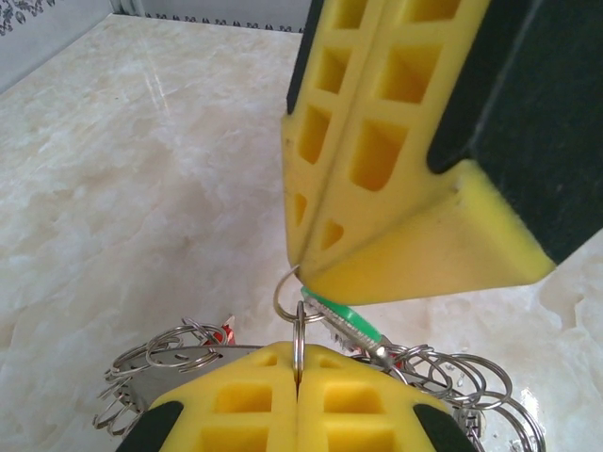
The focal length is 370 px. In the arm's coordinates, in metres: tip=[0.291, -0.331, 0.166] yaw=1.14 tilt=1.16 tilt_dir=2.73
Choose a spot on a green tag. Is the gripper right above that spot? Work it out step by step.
Green tag: at (347, 320)
Going straight down, the gripper lands at: (298, 364)
Error right in the image ≈ 0.013 m
Error up in the image ≈ 0.008 m
Image right, in the arm's axes = (cos(yaw), sin(yaw)) = (cos(1.14), sin(1.14)) = (0.418, 0.909)
Image up, in the arm's axes = (-sin(yaw), cos(yaw)) = (-0.909, 0.418)
Move = error right × image right + error up × image up = 0.013 × (0.418, 0.909) + 0.008 × (-0.909, 0.418) = (-0.002, 0.015) m
Target = tip + move = (0.291, -0.331) + (-0.002, 0.015) = (0.289, -0.316) m
Length of the move = √((-0.002)² + 0.015²) = 0.015 m
Lined up (within 0.02 m)? 0.015 < 0.02, so yes
